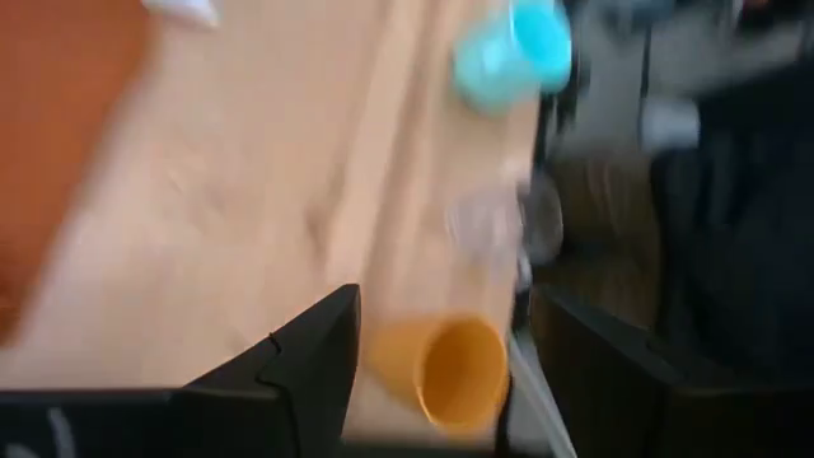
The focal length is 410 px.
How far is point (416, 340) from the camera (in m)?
0.278
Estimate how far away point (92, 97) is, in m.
0.252
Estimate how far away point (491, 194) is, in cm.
45.0
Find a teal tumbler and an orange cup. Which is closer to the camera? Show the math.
Teal tumbler: pixel (513, 51), depth ≈ 35.9 cm
Orange cup: pixel (411, 356), depth ≈ 27.1 cm
Depths: 27.1 < 35.9
Closer: orange cup
